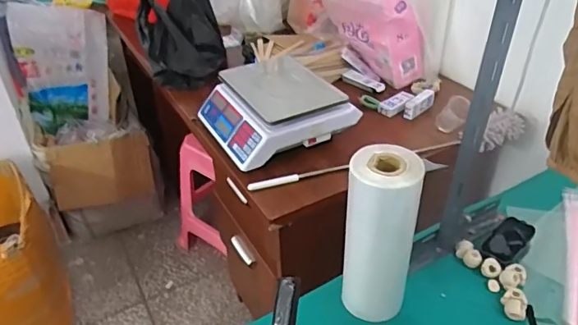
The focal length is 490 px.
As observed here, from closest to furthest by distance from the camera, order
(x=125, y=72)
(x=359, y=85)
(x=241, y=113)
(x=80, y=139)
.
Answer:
(x=241, y=113) < (x=359, y=85) < (x=80, y=139) < (x=125, y=72)

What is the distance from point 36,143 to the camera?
166.2 centimetres

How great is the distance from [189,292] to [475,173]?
107.1cm

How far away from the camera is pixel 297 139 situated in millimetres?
1018

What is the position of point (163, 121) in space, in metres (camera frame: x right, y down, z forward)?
(-0.503, -0.167, 1.954)

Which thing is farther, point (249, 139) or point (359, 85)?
point (359, 85)

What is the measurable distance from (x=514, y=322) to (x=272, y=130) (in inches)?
21.15

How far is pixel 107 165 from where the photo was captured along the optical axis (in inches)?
68.77

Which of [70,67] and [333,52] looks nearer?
[333,52]

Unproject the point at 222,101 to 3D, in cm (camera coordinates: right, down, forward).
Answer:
(-15.4, -14.3, 113.2)

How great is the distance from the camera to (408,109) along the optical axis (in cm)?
117.4

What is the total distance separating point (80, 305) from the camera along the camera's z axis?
166.3 centimetres

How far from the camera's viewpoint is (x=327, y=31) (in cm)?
150.1

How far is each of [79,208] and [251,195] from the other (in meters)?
1.081

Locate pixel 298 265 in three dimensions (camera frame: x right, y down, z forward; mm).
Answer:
(20, 219, 1033)

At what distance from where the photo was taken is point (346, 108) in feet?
3.395

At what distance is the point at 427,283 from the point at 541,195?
0.322 metres

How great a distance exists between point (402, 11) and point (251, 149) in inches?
19.83

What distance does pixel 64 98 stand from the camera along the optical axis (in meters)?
1.900

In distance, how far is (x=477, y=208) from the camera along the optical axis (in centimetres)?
87.2

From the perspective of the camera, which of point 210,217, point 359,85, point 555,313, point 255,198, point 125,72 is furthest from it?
point 125,72

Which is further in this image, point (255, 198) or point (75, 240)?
point (75, 240)

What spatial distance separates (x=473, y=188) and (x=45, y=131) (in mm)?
1466
